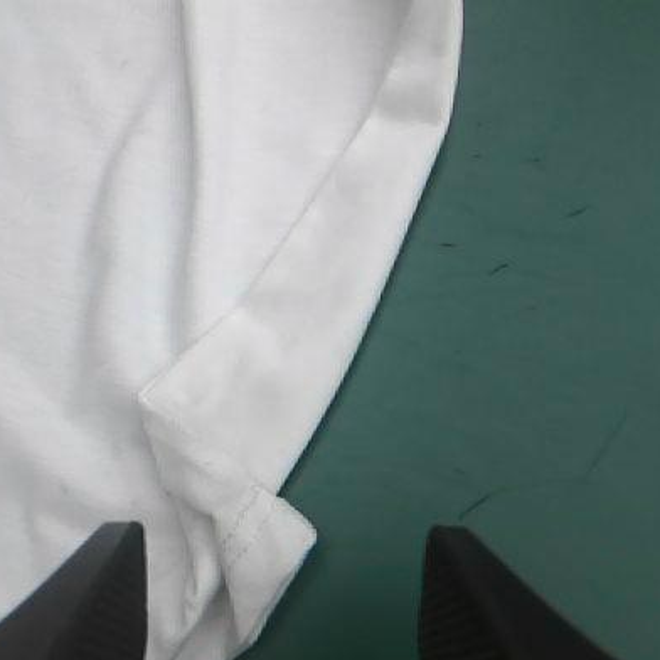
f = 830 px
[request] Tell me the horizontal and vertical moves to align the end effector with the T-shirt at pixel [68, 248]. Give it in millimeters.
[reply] 74 mm left / 9 mm up.
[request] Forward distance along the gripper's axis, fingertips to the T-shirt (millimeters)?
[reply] Approx. 182 mm.
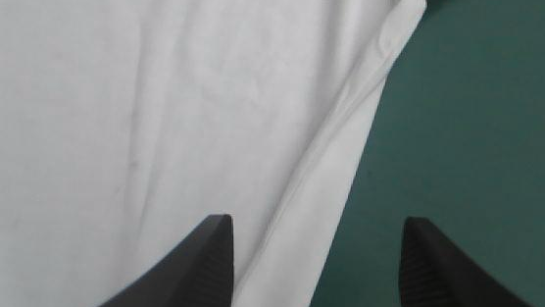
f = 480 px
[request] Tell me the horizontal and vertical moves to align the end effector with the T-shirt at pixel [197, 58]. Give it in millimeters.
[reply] 65 mm left / 12 mm up.
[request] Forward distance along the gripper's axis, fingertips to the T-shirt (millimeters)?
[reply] Approx. 160 mm.
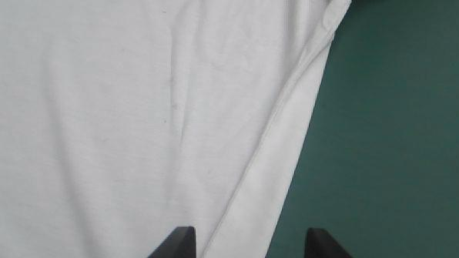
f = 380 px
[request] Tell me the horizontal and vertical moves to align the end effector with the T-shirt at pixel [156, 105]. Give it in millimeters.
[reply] 73 mm left / 3 mm up.
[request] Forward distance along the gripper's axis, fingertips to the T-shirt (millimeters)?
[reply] Approx. 195 mm.
